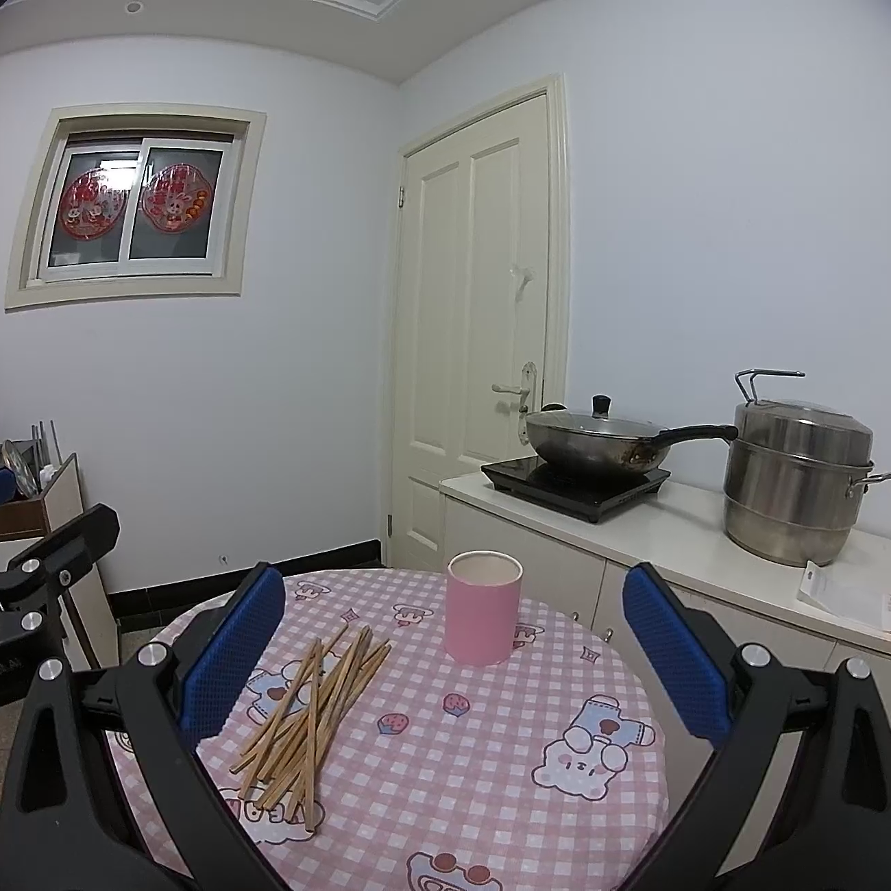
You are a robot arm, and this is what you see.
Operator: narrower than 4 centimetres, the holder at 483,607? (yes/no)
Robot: no
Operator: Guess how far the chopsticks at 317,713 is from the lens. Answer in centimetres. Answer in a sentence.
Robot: In camera coordinates, the chopsticks at 317,713 has a depth of 32.3 centimetres.
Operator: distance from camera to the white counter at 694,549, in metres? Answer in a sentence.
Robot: Seen from the camera, the white counter at 694,549 lies at a depth of 0.577 metres.
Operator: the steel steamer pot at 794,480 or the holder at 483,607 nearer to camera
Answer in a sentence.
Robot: In this photo, of the steel steamer pot at 794,480 and the holder at 483,607, the one closer to the camera is the holder.
